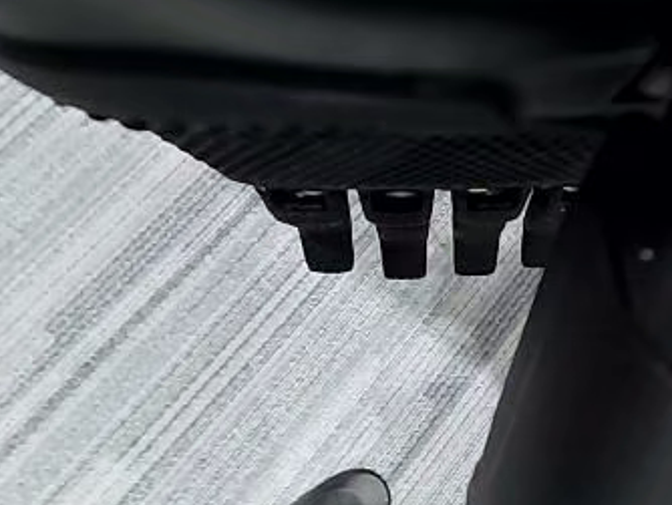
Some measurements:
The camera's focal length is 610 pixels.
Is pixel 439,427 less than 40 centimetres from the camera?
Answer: No.
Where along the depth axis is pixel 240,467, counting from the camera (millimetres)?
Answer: 573 millimetres from the camera.
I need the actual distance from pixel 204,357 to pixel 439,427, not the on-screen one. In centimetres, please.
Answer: The distance is about 23.8 centimetres.
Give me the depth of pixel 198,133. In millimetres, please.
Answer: Maybe 85 millimetres.
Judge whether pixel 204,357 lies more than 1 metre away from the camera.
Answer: No.
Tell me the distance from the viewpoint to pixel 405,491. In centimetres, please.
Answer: Approximately 55.6 centimetres.
